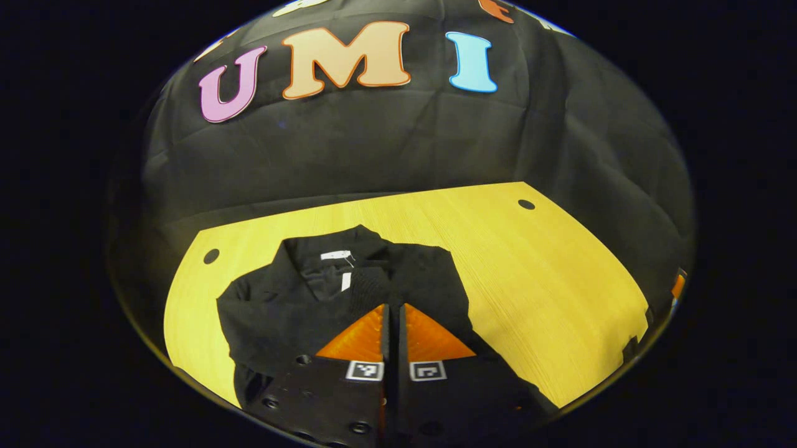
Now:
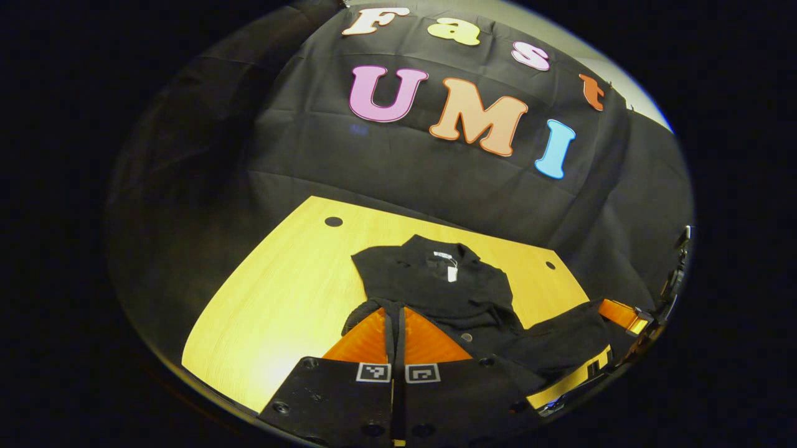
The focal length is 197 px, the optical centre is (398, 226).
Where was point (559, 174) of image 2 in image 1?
[490, 86]
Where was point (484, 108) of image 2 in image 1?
[346, 43]
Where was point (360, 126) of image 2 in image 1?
[220, 131]
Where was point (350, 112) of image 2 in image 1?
[206, 123]
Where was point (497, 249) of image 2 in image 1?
[435, 207]
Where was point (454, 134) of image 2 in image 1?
[318, 86]
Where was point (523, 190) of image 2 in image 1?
[448, 117]
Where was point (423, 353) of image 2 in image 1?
on the gripper
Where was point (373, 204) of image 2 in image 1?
[271, 207]
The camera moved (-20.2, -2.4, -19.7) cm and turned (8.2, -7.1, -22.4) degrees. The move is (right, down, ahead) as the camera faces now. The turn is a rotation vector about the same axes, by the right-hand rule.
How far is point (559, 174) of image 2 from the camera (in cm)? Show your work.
Match in image 1: (490, 86)
Lens distortion: too large to triangulate
Estimated depth ≈ 59.9 cm
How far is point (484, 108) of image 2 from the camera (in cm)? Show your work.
Match in image 1: (346, 43)
Lens distortion: too large to triangulate
Estimated depth ≈ 55.0 cm
